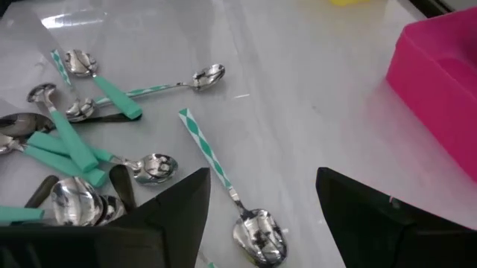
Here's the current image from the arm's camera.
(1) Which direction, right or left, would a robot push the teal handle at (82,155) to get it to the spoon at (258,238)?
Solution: Right
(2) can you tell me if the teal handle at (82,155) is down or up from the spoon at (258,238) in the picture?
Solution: Up
